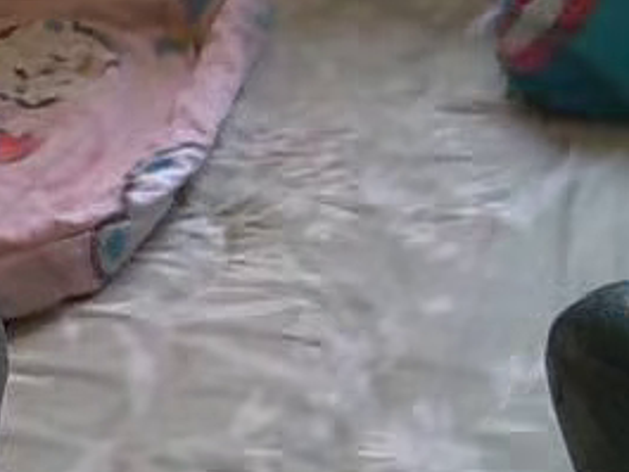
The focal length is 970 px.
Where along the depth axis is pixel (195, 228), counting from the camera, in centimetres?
81.5 centimetres
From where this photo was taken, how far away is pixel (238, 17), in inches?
42.6 inches
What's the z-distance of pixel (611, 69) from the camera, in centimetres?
96.9 centimetres
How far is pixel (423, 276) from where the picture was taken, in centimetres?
76.3 centimetres
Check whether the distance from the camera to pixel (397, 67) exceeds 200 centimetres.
no
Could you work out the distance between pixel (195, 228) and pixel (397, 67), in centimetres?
41.5 centimetres
